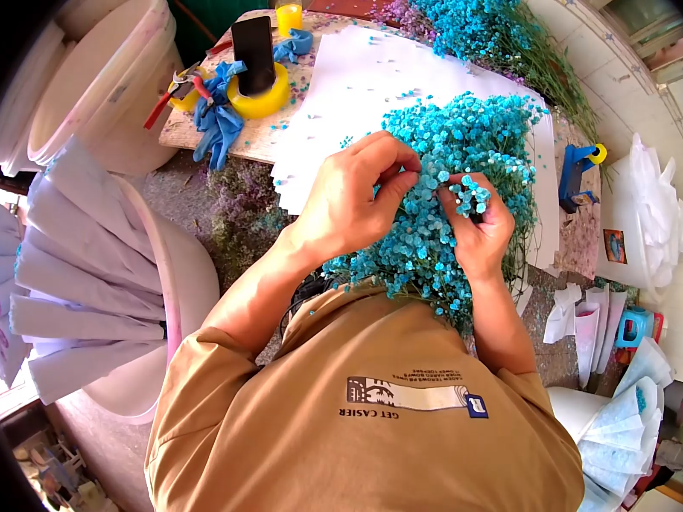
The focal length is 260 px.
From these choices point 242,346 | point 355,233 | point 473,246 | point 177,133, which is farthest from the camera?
point 177,133

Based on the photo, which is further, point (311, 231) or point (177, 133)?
point (177, 133)

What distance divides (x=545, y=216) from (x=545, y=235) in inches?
1.85

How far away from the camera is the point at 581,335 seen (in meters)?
1.107

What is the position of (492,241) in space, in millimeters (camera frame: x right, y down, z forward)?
(156, -16, 242)

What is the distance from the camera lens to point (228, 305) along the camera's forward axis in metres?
0.280

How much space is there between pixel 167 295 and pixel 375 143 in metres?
0.531

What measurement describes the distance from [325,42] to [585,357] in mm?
2202

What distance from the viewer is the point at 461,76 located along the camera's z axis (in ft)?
1.518

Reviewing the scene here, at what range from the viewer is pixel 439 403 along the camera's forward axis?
20.1cm

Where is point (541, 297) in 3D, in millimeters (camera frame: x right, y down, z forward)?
(1139, 229, 1172)

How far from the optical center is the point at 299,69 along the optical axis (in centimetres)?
47.4

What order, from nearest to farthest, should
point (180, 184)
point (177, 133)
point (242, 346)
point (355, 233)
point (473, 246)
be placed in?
1. point (355, 233)
2. point (473, 246)
3. point (242, 346)
4. point (177, 133)
5. point (180, 184)

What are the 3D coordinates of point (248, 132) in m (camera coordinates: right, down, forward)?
(-0.192, -0.248, 0.467)

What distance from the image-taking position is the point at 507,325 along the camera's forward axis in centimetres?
29.7

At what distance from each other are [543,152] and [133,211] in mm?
1093

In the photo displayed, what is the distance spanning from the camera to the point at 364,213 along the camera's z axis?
20.3 centimetres

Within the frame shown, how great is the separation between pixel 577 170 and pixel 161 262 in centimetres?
108.0

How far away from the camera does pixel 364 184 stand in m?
0.193

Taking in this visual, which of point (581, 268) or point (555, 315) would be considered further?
point (555, 315)

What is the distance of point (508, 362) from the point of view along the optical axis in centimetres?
30.9

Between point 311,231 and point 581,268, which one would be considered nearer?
point 311,231

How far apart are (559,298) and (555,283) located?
11.2cm
